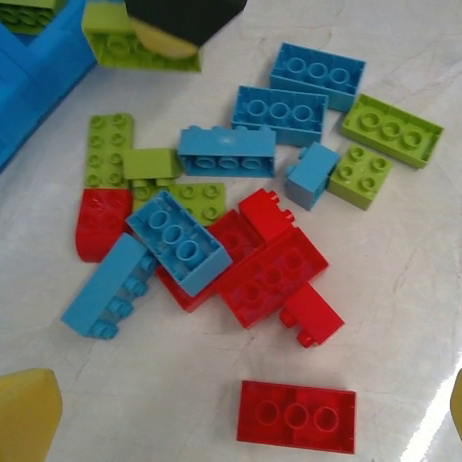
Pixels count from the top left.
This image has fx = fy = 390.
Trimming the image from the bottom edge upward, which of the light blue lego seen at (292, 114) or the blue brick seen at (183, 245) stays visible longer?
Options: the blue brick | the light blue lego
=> the light blue lego
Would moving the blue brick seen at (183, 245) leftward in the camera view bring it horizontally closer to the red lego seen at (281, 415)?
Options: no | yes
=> no
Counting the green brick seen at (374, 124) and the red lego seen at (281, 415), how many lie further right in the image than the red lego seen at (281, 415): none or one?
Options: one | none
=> one
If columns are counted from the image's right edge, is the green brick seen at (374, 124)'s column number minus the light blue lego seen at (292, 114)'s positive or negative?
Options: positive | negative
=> negative
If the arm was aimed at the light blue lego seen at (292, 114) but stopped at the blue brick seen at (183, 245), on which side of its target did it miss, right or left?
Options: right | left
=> left
